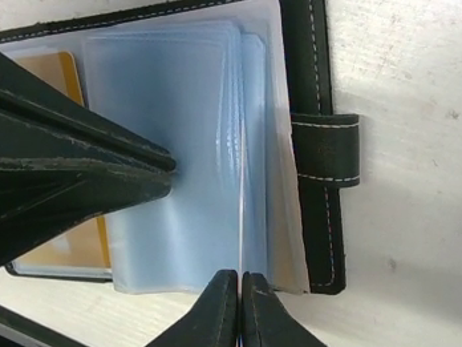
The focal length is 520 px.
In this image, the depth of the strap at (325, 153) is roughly 15.6 centimetres.
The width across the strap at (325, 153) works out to 1.9 centimetres.
